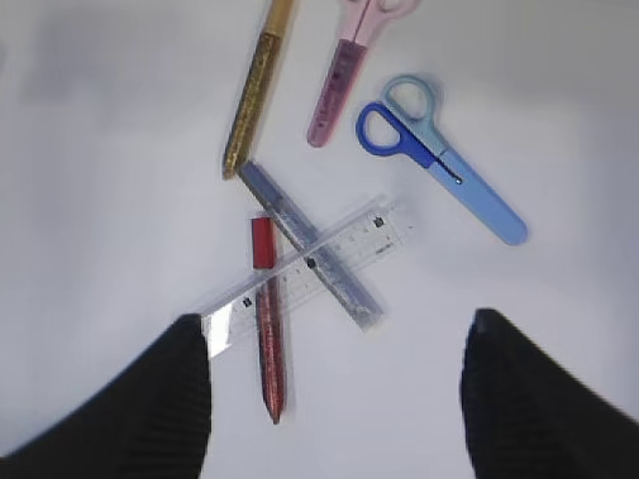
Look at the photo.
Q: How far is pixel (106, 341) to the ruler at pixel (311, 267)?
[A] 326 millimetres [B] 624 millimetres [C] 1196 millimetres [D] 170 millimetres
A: [D] 170 millimetres
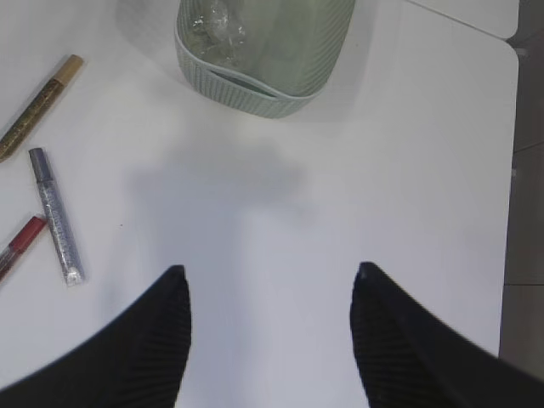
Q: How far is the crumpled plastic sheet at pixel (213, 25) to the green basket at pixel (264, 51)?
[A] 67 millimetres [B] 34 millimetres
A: [A] 67 millimetres
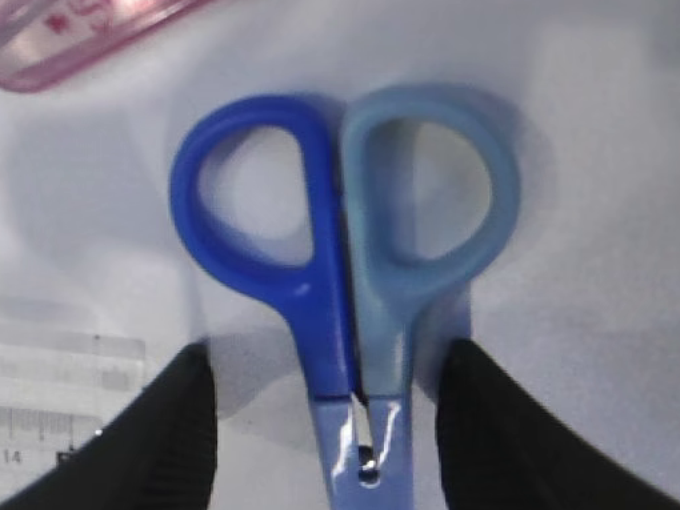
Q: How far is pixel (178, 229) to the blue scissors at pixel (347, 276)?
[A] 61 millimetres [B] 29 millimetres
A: [B] 29 millimetres
